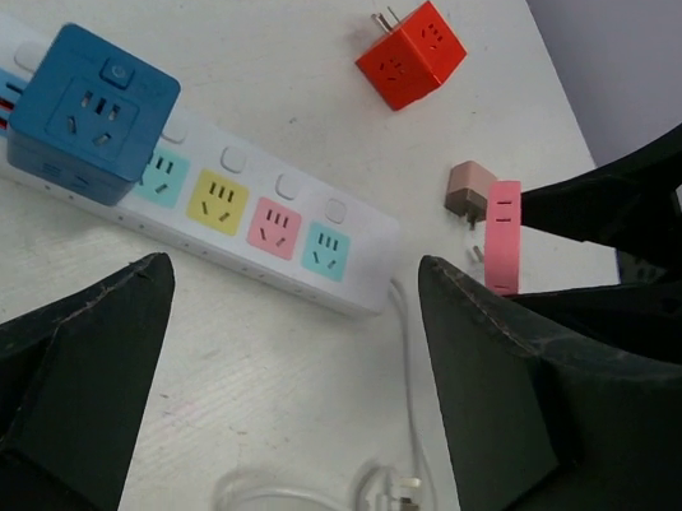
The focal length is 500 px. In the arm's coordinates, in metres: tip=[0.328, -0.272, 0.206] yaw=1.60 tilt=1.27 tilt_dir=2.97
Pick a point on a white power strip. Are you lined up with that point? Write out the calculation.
White power strip: at (288, 231)
Going straight down, the gripper lands at: (135, 322)
Error right in the image: about 0.085 m
Error up in the image: about 0.063 m
Image right, in the arm's axes = (cos(yaw), sin(yaw)) = (cos(1.60), sin(1.60)) = (-0.029, 1.000)
Image up, in the arm's axes = (-sin(yaw), cos(yaw)) = (-1.000, -0.029)
Move = error right * image right + error up * image up = 0.085 * (-0.029, 1.000) + 0.063 * (-1.000, -0.029) = (-0.065, 0.083) m
Target = tip + move = (0.328, -0.272) + (-0.065, 0.083) = (0.263, -0.189) m
Distance to move = sqrt((-0.065)^2 + 0.083^2) = 0.105 m
Lined up (within 0.02 m)? 0.105 >= 0.02, so no
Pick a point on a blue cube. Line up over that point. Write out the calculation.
Blue cube: at (89, 115)
Going straight down, the gripper lands at: (135, 322)
Error right in the image: about -0.053 m
Error up in the image: about 0.081 m
Image right, in the arm's axes = (cos(yaw), sin(yaw)) = (cos(1.60), sin(1.60)) = (-0.029, 1.000)
Image up, in the arm's axes = (-sin(yaw), cos(yaw)) = (-1.000, -0.029)
Move = error right * image right + error up * image up = -0.053 * (-0.029, 1.000) + 0.081 * (-1.000, -0.029) = (-0.079, -0.055) m
Target = tip + move = (0.328, -0.272) + (-0.079, -0.055) = (0.249, -0.327) m
Distance to move = sqrt((-0.079)^2 + (-0.055)^2) = 0.096 m
Lined up before the move (within 0.02 m)? 0.096 >= 0.02, so no
